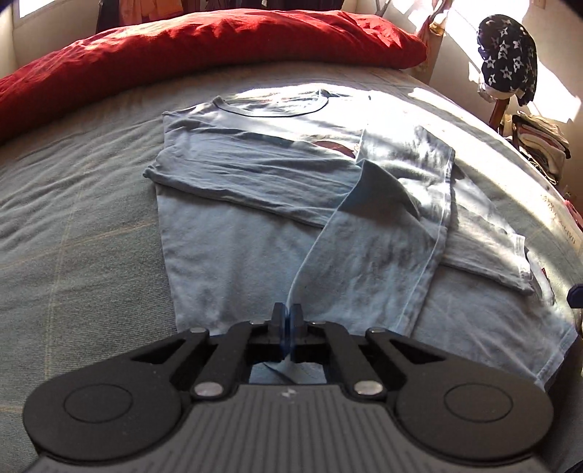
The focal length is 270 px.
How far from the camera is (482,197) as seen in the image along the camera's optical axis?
280 millimetres

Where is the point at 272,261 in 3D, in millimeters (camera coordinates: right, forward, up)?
(-12, 197, -11)

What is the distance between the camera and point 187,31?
1.472 ft

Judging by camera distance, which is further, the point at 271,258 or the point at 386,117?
the point at 386,117

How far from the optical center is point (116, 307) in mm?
164

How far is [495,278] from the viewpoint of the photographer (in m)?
0.198

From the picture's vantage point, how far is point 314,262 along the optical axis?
0.199 meters

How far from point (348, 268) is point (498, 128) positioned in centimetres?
124.7

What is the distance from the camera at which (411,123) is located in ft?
1.158

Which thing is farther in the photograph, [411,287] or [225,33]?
[225,33]

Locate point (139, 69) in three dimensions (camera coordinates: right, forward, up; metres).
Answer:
(-0.324, 0.430, 0.385)

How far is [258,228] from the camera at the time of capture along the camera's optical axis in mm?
215

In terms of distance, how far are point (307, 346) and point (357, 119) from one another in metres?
0.365

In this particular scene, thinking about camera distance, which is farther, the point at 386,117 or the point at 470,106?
the point at 470,106

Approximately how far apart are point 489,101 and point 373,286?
1505 mm

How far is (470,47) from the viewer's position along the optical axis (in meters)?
1.070

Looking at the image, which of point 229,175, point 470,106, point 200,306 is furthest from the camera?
point 470,106

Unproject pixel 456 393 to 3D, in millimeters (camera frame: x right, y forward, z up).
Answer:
(41, 50, -36)

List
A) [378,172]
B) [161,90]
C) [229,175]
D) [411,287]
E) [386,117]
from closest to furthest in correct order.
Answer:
[411,287]
[378,172]
[229,175]
[386,117]
[161,90]

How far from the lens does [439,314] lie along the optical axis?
0.589ft

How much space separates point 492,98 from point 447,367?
1533 mm

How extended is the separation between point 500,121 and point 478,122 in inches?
24.19

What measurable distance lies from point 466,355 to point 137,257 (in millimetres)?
264
